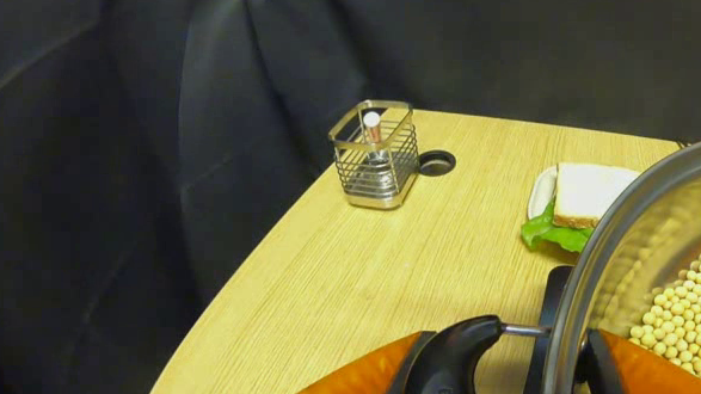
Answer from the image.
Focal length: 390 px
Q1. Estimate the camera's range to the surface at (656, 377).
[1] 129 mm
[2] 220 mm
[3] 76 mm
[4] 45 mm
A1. 3

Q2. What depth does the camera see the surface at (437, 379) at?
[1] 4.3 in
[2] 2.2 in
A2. 1

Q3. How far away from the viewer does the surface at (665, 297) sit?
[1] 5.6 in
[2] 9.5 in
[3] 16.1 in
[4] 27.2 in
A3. 1

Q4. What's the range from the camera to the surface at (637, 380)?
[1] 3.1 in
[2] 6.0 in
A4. 1

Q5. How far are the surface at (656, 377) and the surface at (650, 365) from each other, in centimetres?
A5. 0.8 cm

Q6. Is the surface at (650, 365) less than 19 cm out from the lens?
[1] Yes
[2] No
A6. 1

